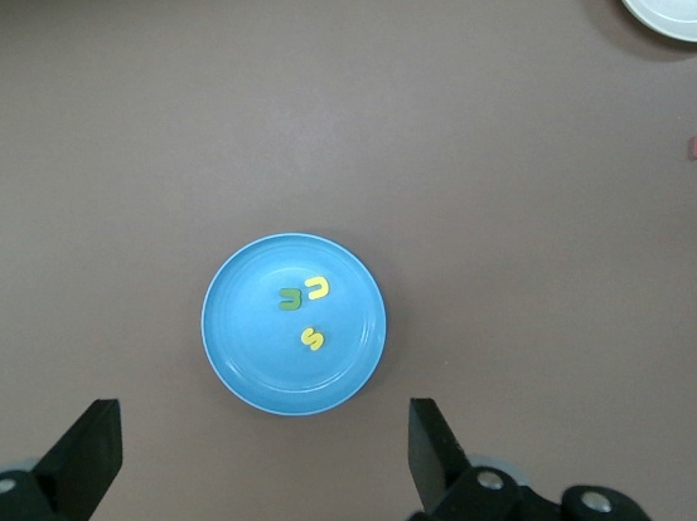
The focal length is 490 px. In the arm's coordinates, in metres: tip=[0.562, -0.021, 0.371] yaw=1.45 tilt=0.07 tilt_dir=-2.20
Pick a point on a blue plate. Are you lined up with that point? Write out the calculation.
Blue plate: pixel (295, 313)
Spot straight below the gripper: (309, 262)
Gap right in the picture ~ -0.016 m
Gap up in the picture ~ -0.057 m
Picture right, in the arm's axes = (cos(yaw), sin(yaw)) = (cos(1.45), sin(1.45)) = (0.121, 0.993)
Picture up, in the arm's axes = (-sin(yaw), cos(yaw)) = (-0.993, 0.121)
Move = gap right * picture right + gap up * picture up = -0.016 * (0.121, 0.993) + (-0.057) * (-0.993, 0.121) = (0.055, -0.023) m
Goal = tip + move = (0.562, -0.021) + (0.055, -0.023) = (0.617, -0.044) m
Length of the move = sqrt(0.055**2 + (-0.023)**2) = 0.060 m
Lined up (within 0.02 m)? 0.060 >= 0.02, so no
